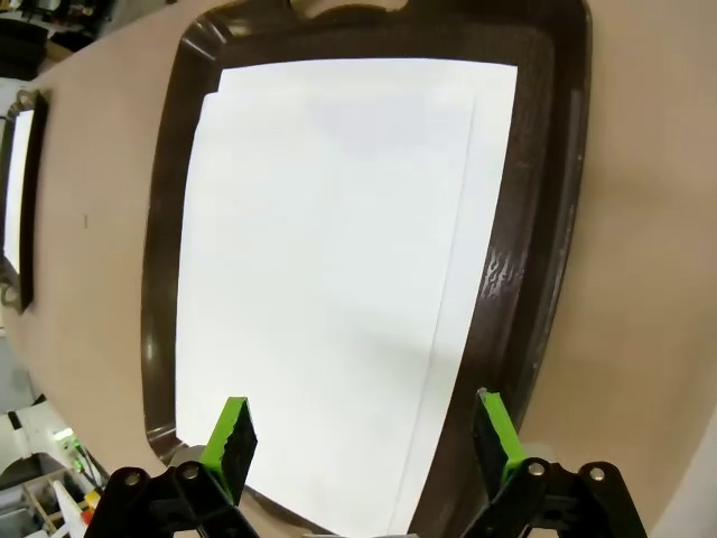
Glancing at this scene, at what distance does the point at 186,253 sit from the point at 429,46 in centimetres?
23.0

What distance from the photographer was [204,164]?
28.2cm

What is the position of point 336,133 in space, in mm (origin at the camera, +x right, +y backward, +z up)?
(-14, -227, 87)

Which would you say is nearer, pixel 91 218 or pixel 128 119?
pixel 128 119

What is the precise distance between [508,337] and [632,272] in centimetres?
7.1

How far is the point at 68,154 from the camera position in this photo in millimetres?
428

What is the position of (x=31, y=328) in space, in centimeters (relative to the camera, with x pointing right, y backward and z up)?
(-61.0, -56.9, -8.7)

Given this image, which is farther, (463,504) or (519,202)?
(463,504)

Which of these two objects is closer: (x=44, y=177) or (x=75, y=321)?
(x=75, y=321)

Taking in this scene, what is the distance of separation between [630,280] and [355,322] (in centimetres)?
15.1

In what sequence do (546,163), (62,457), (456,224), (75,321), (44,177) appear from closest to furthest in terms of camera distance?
(546,163), (456,224), (75,321), (44,177), (62,457)

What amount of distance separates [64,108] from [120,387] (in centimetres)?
41.1

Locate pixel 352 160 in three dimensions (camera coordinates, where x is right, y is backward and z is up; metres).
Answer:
(-0.005, -0.224, 0.069)

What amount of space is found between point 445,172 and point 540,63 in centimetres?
7.8

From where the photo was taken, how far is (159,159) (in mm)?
275

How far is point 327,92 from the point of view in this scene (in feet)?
0.746

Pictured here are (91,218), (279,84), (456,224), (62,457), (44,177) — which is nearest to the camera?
(456,224)

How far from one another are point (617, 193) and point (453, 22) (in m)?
0.125

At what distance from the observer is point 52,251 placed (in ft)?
1.554

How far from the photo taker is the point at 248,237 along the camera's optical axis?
0.872 feet

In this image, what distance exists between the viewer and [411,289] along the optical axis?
0.703 feet

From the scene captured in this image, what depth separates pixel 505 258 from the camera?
189mm

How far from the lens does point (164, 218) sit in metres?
0.288
